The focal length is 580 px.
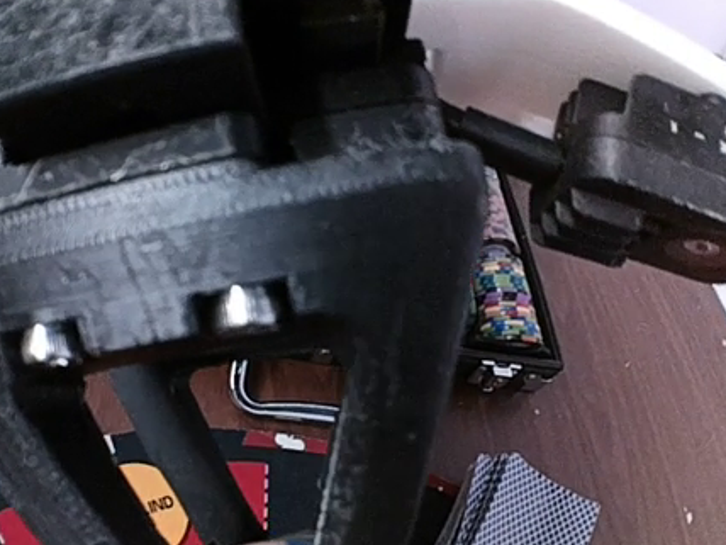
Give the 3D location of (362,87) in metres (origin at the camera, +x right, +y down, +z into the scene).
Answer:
(0.000, -0.021, 0.062)

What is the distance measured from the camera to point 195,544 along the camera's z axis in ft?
0.771

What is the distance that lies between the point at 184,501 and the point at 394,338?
2.92 inches

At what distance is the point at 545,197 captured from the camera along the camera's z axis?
0.310 feet

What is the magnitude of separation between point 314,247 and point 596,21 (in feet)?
0.199

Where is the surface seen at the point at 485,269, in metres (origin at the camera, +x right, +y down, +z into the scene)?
(0.079, -0.002, 0.367)

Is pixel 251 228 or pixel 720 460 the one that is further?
pixel 720 460

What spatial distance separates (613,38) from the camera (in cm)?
7.9

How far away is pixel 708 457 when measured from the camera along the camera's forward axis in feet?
1.231

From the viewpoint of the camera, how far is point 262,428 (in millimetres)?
286

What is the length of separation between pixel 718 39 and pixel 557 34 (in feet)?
2.027

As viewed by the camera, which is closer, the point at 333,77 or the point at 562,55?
the point at 333,77

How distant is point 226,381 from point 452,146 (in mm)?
269

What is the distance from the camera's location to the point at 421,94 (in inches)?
2.49

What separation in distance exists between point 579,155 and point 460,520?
0.729ft

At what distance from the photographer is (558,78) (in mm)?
89

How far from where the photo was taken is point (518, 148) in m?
0.090

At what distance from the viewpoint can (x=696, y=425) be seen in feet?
1.289

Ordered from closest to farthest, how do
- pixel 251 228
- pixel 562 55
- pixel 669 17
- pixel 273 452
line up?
pixel 251 228 → pixel 562 55 → pixel 273 452 → pixel 669 17

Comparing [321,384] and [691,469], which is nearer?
[321,384]

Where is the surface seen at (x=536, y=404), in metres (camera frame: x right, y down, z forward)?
(0.113, 0.085, 0.357)

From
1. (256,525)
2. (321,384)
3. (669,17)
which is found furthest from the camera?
(669,17)
